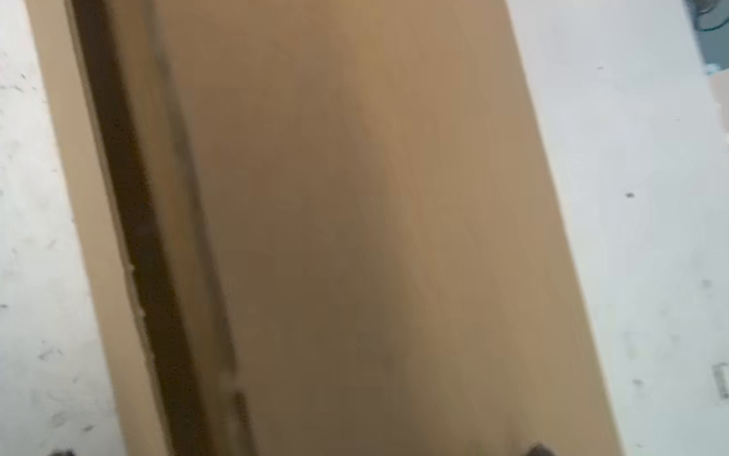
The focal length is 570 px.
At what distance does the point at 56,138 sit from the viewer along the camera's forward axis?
0.509 feet

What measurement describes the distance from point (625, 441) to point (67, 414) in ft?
0.977

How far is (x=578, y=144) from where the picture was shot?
0.349 meters

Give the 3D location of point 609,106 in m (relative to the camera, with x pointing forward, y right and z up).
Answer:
(0.380, 0.155, 0.075)

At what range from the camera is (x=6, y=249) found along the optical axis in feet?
0.479

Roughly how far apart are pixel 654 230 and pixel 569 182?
0.321 ft

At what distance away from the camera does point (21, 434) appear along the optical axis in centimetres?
14.7

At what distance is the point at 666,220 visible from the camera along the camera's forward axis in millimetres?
414

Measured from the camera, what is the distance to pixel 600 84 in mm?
375

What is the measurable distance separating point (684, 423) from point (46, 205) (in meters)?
0.389

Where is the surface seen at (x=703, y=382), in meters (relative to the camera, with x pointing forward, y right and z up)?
(0.419, 0.219, -0.091)

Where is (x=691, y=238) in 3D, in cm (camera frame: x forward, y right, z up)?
(43.6, 22.7, -0.3)

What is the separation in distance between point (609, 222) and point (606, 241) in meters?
0.013

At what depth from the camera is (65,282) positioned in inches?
6.13

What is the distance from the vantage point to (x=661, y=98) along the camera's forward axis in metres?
0.434

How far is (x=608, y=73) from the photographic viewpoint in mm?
386
